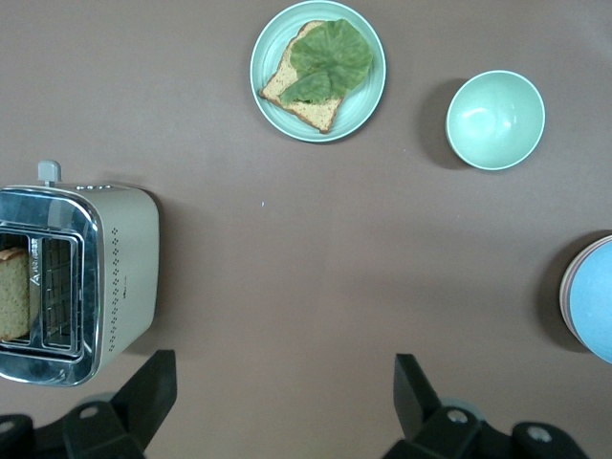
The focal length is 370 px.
> Swinging the camera right or left would put the green bowl at 495,112 farther from the centre of view. Which is it?
left
> If the toaster were pushed sideways toward the image's middle, would it go left or right?
right
